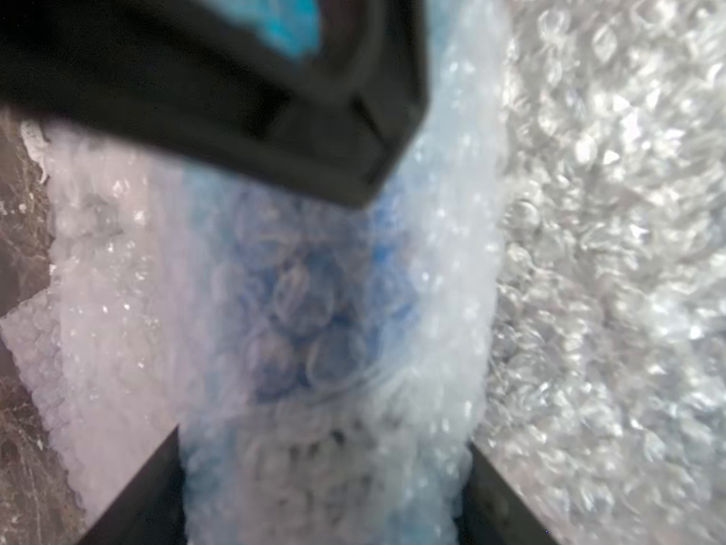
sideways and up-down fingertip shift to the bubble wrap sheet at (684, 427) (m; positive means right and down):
(0.09, 0.00)
